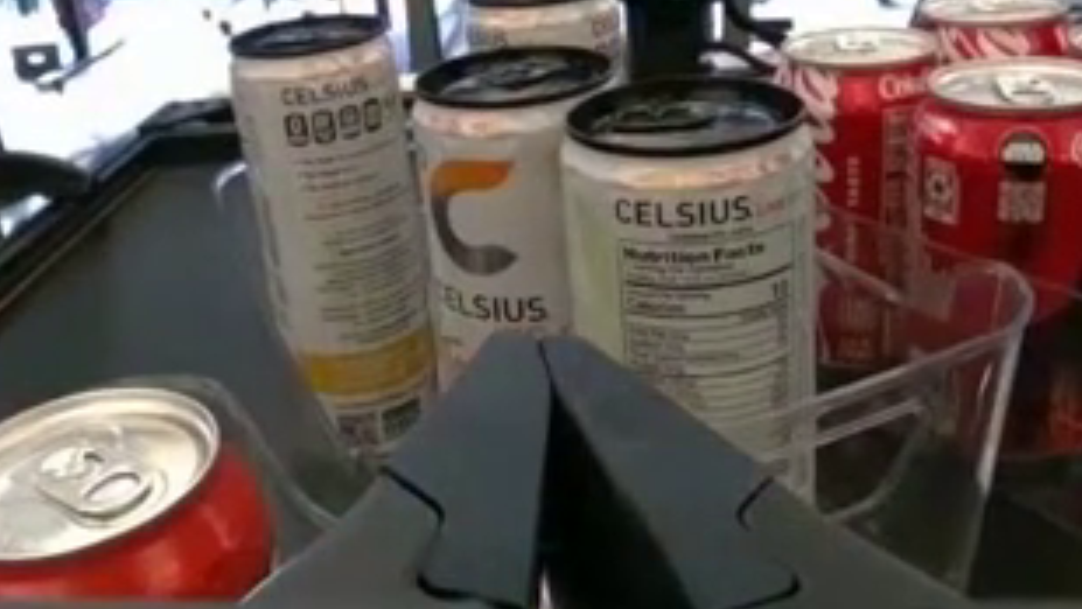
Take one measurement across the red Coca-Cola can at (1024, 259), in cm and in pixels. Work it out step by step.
True span: about 13.3 cm
Endpoints: (1024, 61), (1024, 460)
Apparent span = 460 - 61 = 399 px
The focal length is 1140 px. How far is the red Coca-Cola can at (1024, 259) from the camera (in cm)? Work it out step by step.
Depth = focal length * true span / apparent span = 1140 * 13.3 / 399 = 38.0 cm
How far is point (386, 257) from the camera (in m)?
0.412
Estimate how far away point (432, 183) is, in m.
0.340
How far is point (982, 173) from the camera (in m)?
0.358
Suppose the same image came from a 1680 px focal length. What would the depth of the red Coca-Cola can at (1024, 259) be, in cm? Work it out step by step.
Depth = focal length * true span / apparent span = 1680 * 13.3 / 399 = 56.0 cm
